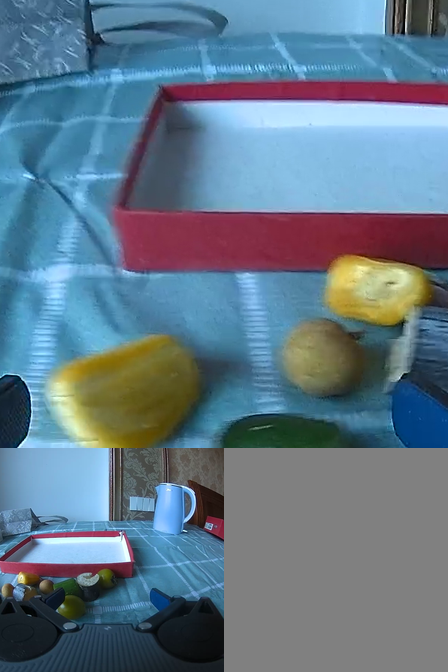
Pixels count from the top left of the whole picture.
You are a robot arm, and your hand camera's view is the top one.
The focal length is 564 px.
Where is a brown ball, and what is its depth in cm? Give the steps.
Position in the image: (322, 356)
Endpoints: (281, 358), (364, 358)
Size in the image = 364 - 281 = 83 px
True size ≈ 3.0 cm
Depth = focal length × true size / size in the image = 564 × 3.0 / 83 = 20.4 cm
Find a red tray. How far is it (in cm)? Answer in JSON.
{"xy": [392, 234], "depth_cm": 25.2}
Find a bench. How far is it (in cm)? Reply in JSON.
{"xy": [370, 62], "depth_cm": 57.3}
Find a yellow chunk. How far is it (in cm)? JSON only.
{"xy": [125, 394], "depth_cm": 17.8}
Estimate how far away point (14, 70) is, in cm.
52.2
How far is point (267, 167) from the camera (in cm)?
35.4
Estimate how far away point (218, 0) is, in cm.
77.7
